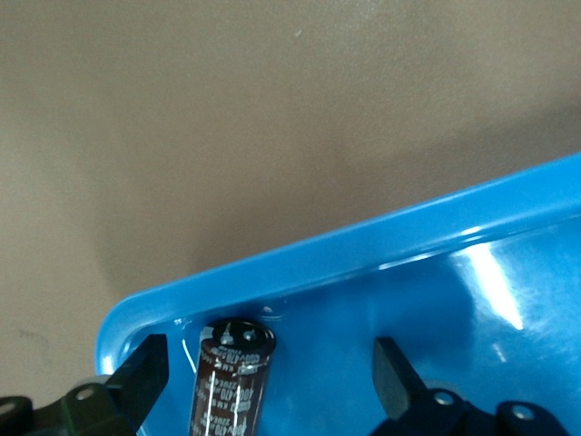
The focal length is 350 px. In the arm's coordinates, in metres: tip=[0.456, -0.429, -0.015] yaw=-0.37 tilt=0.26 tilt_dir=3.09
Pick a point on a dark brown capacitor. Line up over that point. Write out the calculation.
Dark brown capacitor: at (231, 382)
Where the gripper would land: (271, 355)
Gap right in the picture ~ -0.003 m
Gap up in the picture ~ 0.010 m, ignoring height (the point only appears below the landing spot because of the viewpoint)
Picture right, in the arm's axes = (cos(yaw), sin(yaw)) = (cos(-0.37), sin(-0.37)) = (0.932, -0.362)
Picture up, in the arm's axes = (-sin(yaw), cos(yaw)) = (0.362, 0.932)
Move = gap right * picture right + gap up * picture up = -0.003 * (0.932, -0.362) + 0.010 * (0.362, 0.932) = (0.001, 0.010) m
Target = tip + move = (0.456, -0.429) + (0.001, 0.010) = (0.457, -0.419) m
Distance to move = sqrt(0.001**2 + 0.010**2) = 0.010 m
Already lined up (within 0.02 m)? 0.010 < 0.02, so yes
